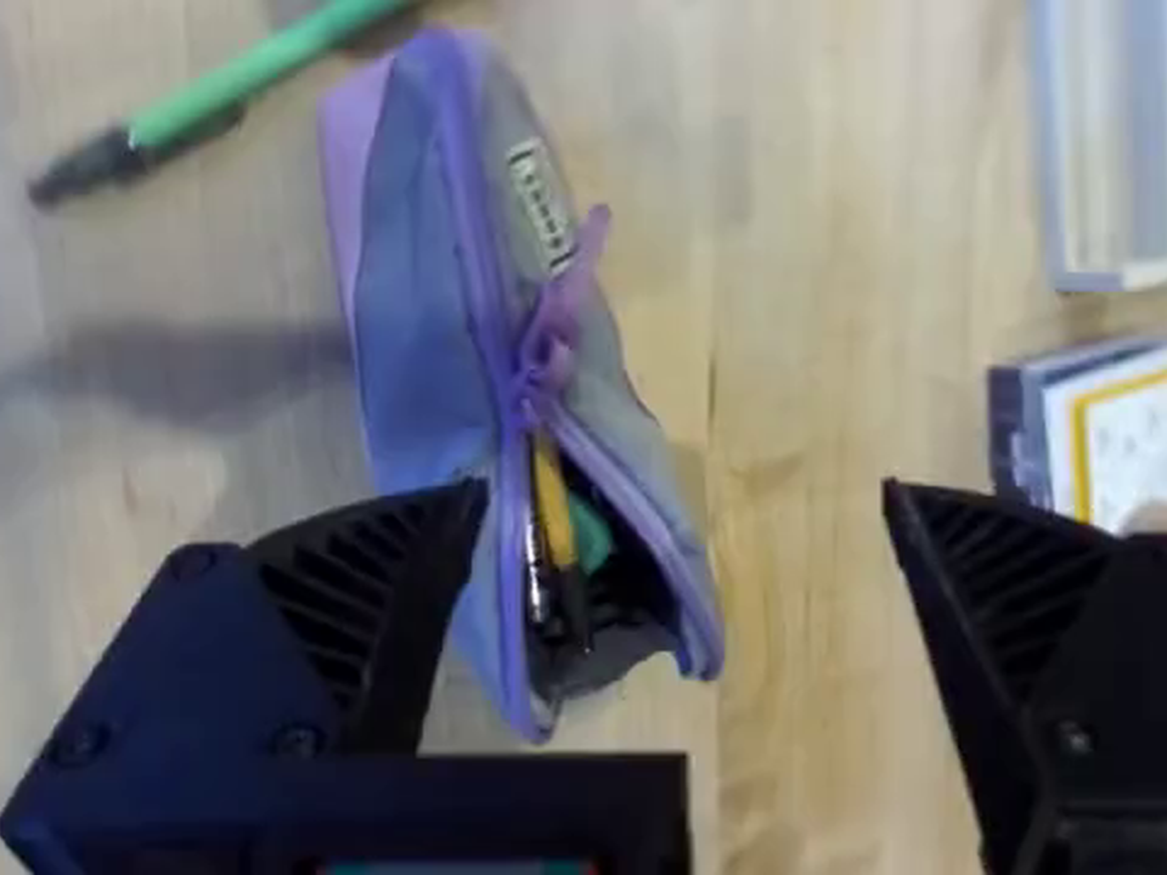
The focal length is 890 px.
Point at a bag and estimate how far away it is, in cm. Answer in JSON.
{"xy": [463, 246], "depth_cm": 23.1}
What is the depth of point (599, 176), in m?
0.336
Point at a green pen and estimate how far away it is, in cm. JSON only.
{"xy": [198, 110], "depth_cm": 27.1}
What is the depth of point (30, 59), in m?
0.258
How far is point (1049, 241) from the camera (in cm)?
43.6
